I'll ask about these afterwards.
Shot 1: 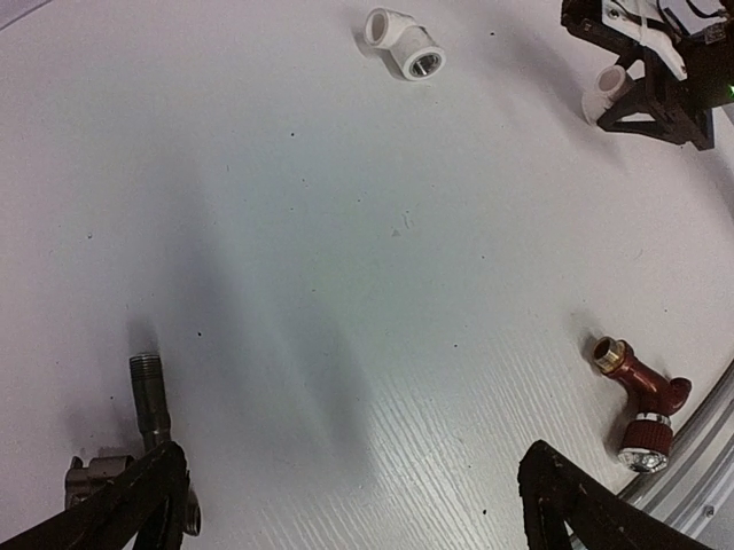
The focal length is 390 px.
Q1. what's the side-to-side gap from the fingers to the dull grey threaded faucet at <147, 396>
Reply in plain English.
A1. Estimate: 11.6 cm to the left.

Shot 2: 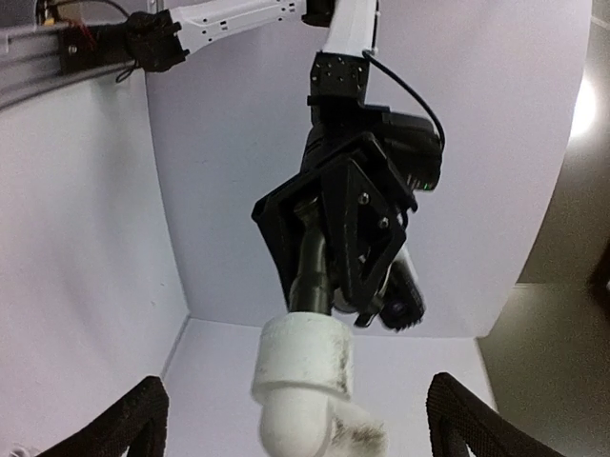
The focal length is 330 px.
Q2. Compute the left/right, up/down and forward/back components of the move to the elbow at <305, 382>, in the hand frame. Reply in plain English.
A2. Estimate: 0.0 cm to the right, 0.1 cm up and 0.4 cm forward.

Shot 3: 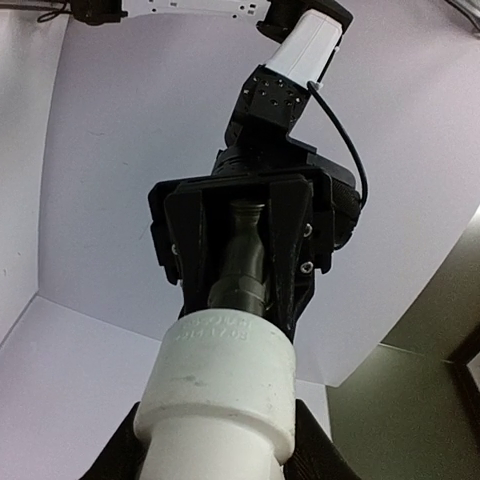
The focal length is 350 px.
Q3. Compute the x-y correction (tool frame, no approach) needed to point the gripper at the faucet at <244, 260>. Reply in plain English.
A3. Correction is 0.7 cm to the right and 2.5 cm up.

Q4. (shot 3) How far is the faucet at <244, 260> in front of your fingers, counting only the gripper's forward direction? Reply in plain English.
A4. It's 4.8 cm.

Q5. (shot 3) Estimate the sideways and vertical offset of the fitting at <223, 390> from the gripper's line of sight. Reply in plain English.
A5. Correction is 0.2 cm to the left and 2.8 cm up.

